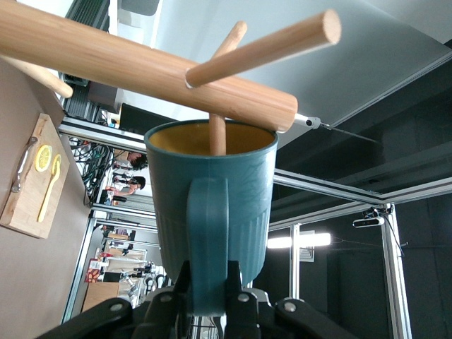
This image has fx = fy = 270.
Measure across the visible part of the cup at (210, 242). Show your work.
True size ≈ 7.9 cm
Endpoints: (210, 155), (210, 315)
Size in the image = 315 − 155 = 160 px
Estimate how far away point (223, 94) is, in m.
0.144
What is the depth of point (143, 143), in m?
0.766
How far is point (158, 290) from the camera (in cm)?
12.4
